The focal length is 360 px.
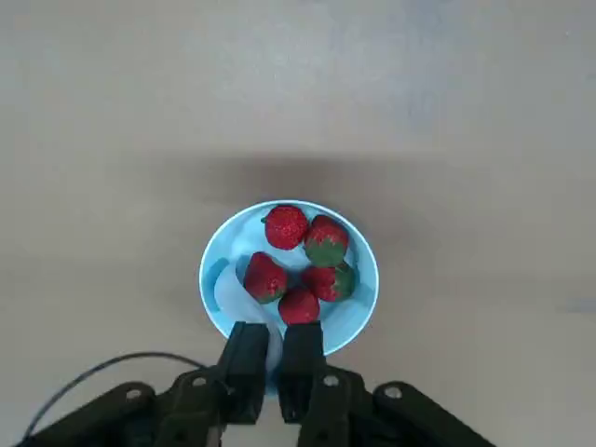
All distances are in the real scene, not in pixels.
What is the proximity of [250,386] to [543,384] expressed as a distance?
32.6cm

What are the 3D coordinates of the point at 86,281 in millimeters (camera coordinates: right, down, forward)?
(-175, 44, 291)

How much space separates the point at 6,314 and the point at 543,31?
0.461 m

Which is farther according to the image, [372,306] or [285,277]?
[285,277]

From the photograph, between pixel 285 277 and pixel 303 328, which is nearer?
pixel 303 328

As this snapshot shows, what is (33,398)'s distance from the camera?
32.7 centimetres

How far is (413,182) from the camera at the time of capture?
0.266 m

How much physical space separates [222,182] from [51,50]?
0.464 feet

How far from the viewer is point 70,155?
0.856 feet

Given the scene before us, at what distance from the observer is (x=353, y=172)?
0.866 feet

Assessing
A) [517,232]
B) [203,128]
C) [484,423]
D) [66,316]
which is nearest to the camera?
[203,128]

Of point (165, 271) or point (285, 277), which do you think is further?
point (165, 271)

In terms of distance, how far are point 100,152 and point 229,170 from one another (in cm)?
9.5

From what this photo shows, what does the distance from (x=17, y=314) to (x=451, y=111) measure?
14.98 inches

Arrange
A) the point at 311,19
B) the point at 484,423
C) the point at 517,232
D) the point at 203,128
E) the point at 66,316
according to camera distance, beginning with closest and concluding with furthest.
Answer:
the point at 311,19
the point at 203,128
the point at 517,232
the point at 66,316
the point at 484,423

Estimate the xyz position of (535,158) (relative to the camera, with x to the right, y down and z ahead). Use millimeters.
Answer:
(171, -50, 261)

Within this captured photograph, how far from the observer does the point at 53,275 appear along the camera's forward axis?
0.289 m

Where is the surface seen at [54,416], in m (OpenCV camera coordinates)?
(-0.230, 0.177, 0.334)

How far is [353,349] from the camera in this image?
0.309m

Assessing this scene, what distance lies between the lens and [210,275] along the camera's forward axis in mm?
246

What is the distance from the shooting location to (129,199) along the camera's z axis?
270 millimetres

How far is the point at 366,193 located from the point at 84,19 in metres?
0.224

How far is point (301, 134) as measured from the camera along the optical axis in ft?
0.841
